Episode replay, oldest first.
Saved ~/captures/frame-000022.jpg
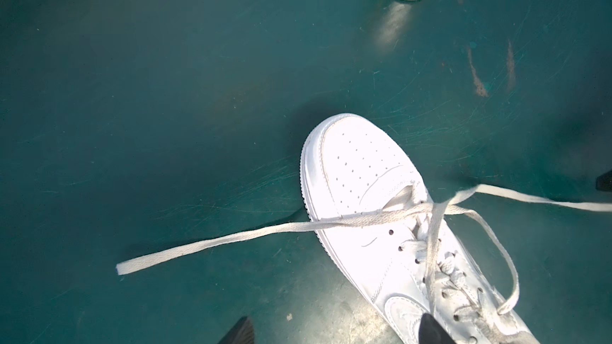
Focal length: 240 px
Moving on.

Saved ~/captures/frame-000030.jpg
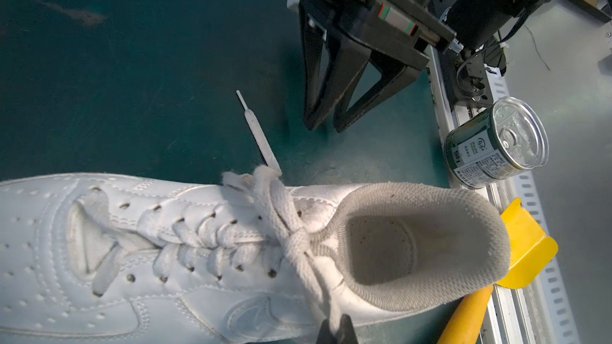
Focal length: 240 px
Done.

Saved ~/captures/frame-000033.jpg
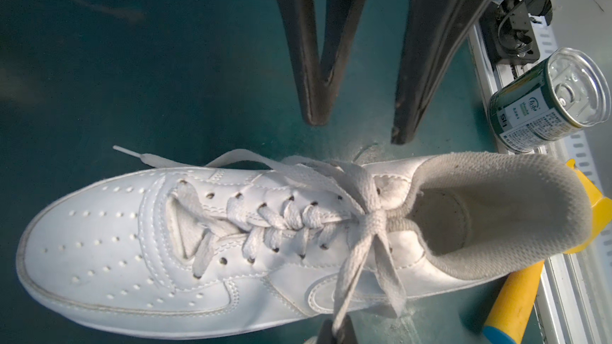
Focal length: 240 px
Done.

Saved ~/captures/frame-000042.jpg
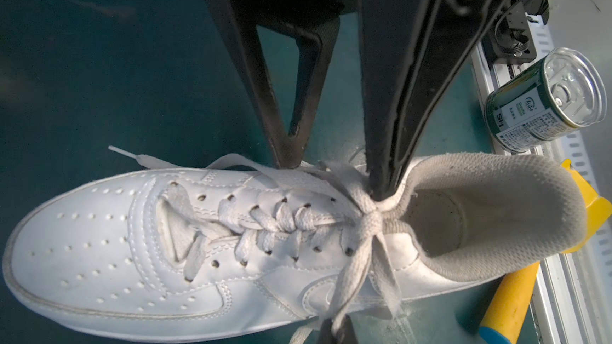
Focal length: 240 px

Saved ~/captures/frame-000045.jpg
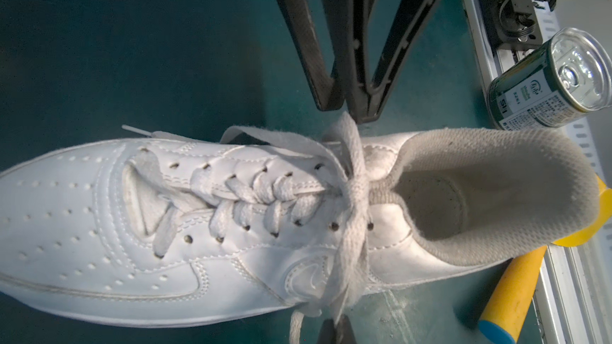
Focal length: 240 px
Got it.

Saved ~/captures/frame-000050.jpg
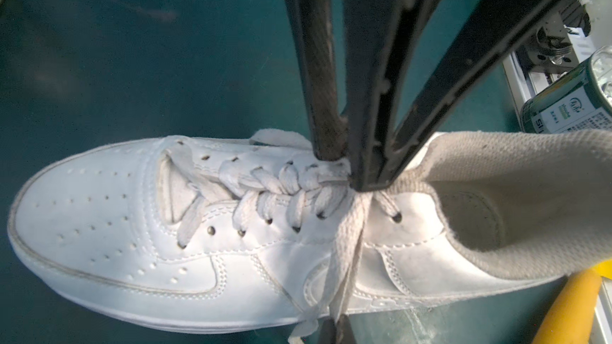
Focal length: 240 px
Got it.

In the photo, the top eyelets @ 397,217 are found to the right of the gripper.
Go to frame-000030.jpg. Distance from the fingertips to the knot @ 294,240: 3.6 cm.
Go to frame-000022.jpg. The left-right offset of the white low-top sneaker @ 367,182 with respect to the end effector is 2.7 cm to the right.
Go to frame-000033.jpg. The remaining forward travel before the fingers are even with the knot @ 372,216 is 1.9 cm.
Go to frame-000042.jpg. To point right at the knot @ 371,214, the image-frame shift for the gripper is up.
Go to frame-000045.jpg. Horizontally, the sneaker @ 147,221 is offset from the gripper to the left.
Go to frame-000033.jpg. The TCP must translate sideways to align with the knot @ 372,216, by 1.6 cm to the right.
